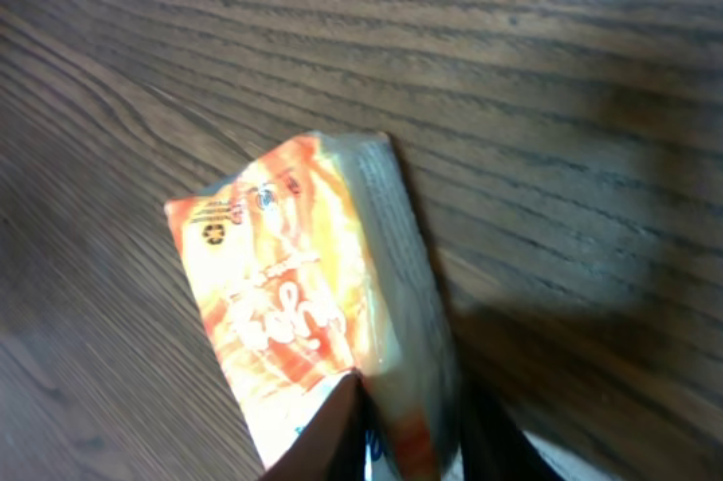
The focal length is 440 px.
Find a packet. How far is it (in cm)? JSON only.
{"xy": [297, 237], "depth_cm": 8.5}
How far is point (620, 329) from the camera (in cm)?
8.4
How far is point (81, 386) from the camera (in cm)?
20.3
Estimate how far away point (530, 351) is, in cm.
9.4
